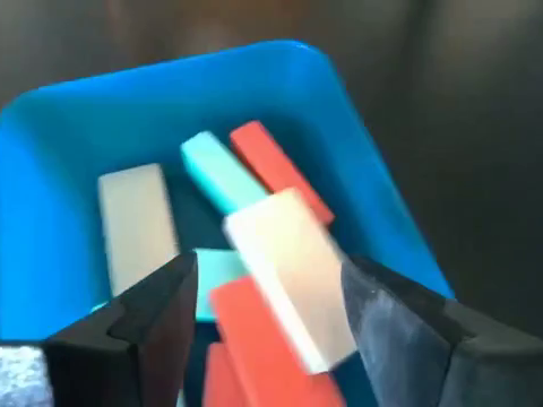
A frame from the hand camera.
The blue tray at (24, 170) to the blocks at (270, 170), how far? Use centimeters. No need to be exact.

approximately 9 centimeters

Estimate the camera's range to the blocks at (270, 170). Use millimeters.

approximately 150 millimeters

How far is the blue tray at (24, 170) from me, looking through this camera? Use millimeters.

approximately 121 millimeters

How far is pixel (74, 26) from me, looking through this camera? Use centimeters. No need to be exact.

approximately 23 centimeters

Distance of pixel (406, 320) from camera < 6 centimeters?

no

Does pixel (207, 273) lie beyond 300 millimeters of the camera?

no

